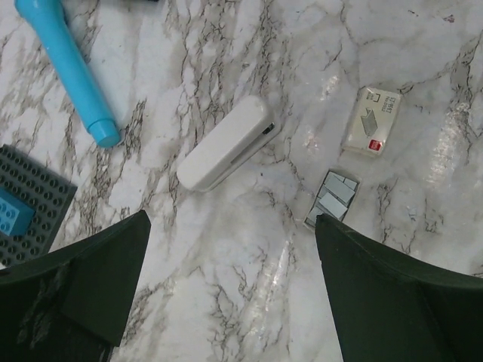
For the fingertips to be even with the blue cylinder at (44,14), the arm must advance 11.2 inches.
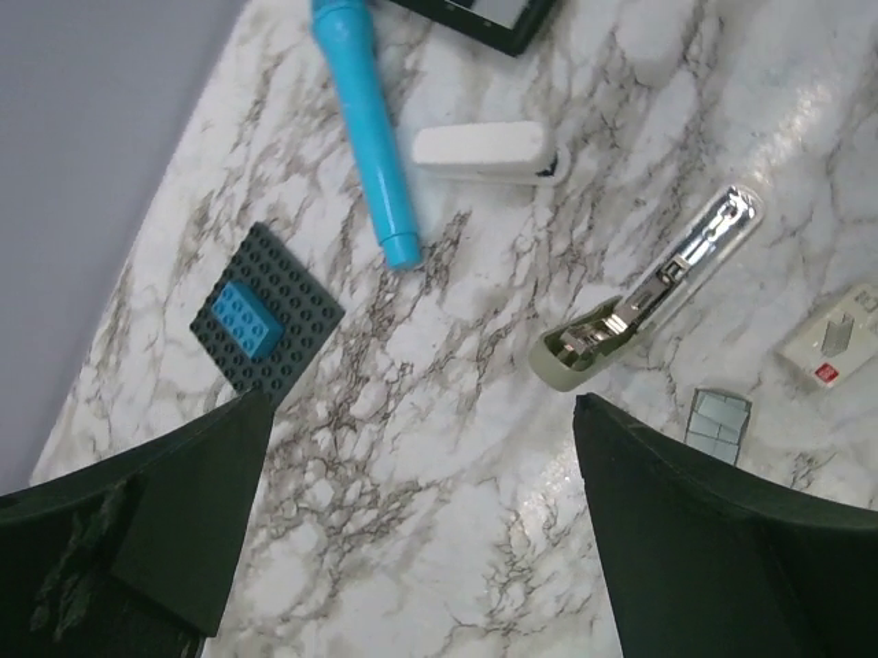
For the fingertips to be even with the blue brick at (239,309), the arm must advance 8.9 inches.
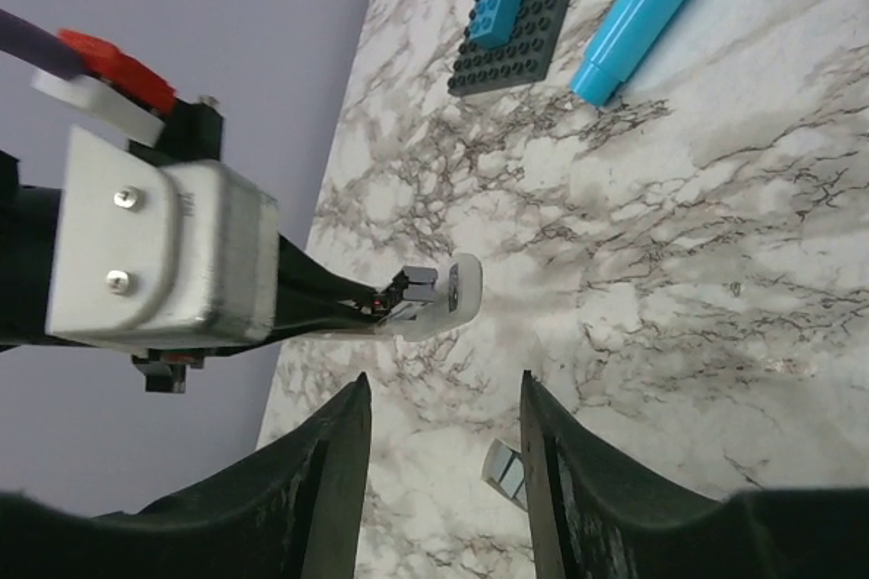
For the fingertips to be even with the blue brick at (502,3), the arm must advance 15.6 inches.
